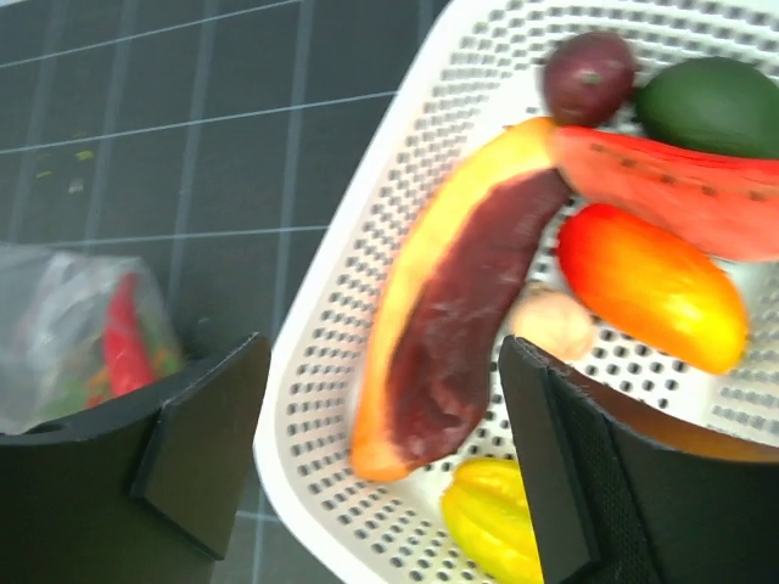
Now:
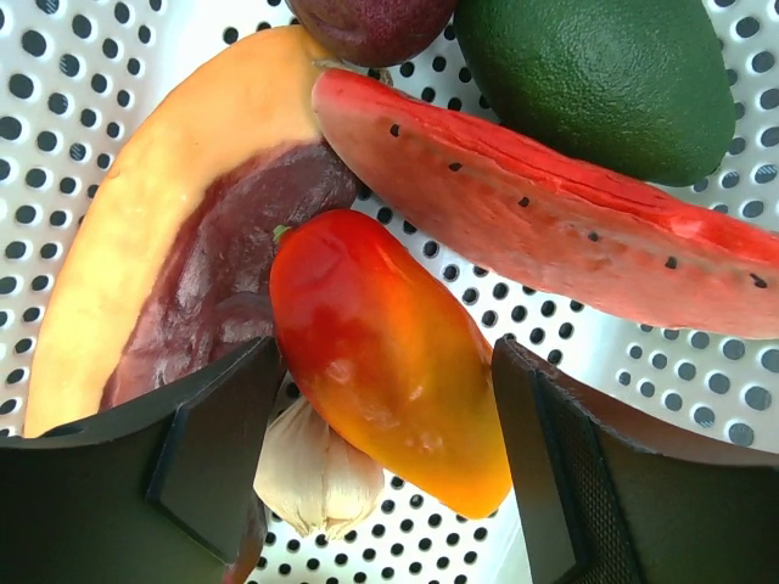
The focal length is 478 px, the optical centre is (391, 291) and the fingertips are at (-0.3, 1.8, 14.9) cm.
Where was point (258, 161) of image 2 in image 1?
[517, 178]
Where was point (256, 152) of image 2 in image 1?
[516, 174]
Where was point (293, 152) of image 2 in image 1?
[536, 173]
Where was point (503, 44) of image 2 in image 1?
[657, 109]
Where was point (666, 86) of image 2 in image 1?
[750, 120]
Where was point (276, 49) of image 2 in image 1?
[533, 125]
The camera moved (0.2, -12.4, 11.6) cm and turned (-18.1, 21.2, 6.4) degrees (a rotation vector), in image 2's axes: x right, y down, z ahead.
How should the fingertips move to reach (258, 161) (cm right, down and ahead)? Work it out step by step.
In image 1: (517, 178)
Lens distortion: small
With the camera's turn undone = (517, 178) rotated by (18.1, -21.2, -6.4) degrees = (317, -2)
Parallax in y = -2 - 161 = -163 px
Pixels from centre = -2 - 291 = -293 px
Depth = (focal length * move down - pixels from centre * move ahead) / parallax = (478 * (-12.4) - (-293) * 11.6) / (-163) = (-5927.2 - (-3398.8)) / (-163) = -2528.4 / (-163) = 15.5 cm
Right of the camera = (x - centre x) * depth / focal length = (258 - 391) * 15.5 / 478 = -4.3 cm
Down from the camera = (y - centre y) * depth / focal length = (161 - 291) * 15.5 / 478 = -4.2 cm
Offset = (right, down, depth) - fingertips = (-4.3, -4.2, 15.5) - (-0.3, 1.8, 14.9) = (-4.0, -6.0, 0.6) cm
Is that point where the fingertips would close? no
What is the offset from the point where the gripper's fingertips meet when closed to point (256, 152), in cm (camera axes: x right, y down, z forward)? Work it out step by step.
In image 1: (516, 174)
Lens distortion: small
With the camera's turn undone = (516, 174) rotated by (18.1, -21.2, -6.4) degrees = (315, -7)
Parallax in y = -7 - 152 = -159 px
Pixels from centre = -7 - 291 = -298 px
Depth = (focal length * move down - pixels from centre * move ahead) / parallax = (478 * (-12.4) - (-298) * 11.6) / (-159) = (-5927.2 - (-3456.8)) / (-159) = -2470.4 / (-159) = 15.5 cm
Right of the camera = (x - centre x) * depth / focal length = (256 - 391) * 15.5 / 478 = -4.4 cm
Down from the camera = (y - centre y) * depth / focal length = (152 - 291) * 15.5 / 478 = -4.5 cm
Offset = (right, down, depth) - fingertips = (-4.4, -4.5, 15.5) - (-0.3, 1.8, 14.9) = (-4.1, -6.3, 0.6) cm
Is that point where the fingertips would close? no
